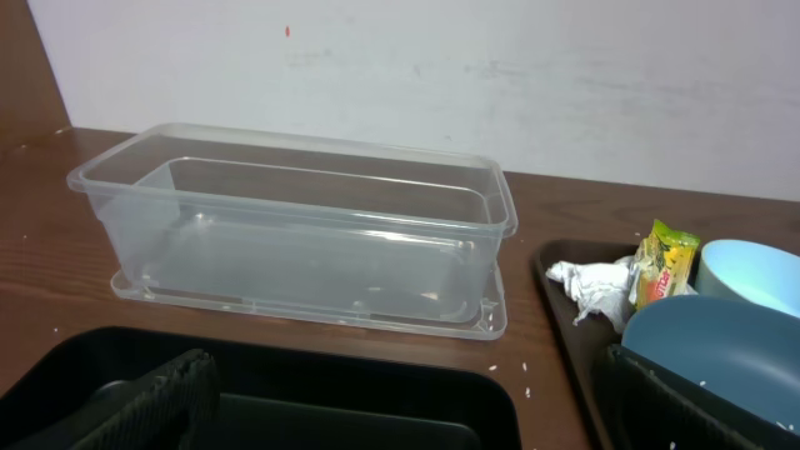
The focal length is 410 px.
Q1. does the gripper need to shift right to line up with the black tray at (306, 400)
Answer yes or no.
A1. no

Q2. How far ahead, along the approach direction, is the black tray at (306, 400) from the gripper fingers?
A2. Close to 114 millimeters.

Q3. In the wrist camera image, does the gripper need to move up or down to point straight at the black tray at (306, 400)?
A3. Camera frame says down.

